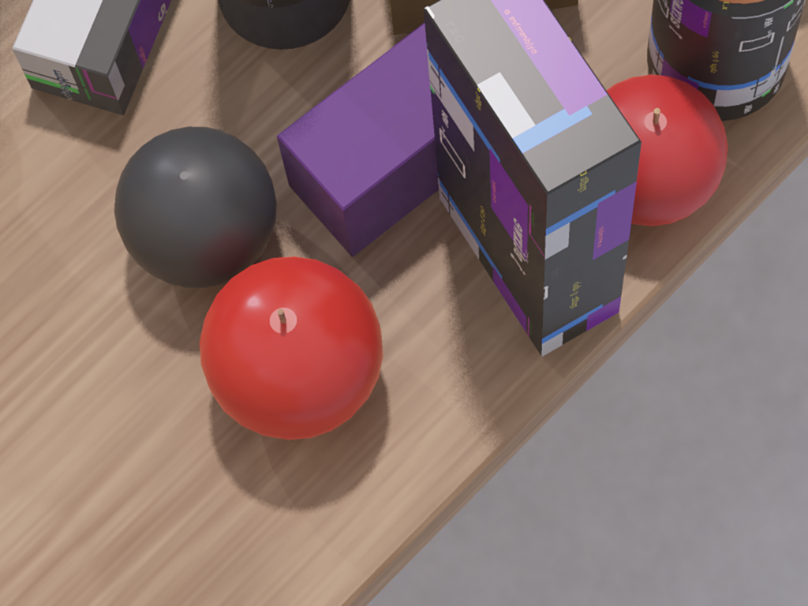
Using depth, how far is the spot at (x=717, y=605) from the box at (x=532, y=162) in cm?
Around 109.2 cm.
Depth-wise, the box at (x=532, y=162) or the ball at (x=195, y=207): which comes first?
The box is nearer the lens.
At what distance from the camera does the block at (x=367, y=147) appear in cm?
Roughly 89.0 cm from the viewpoint.
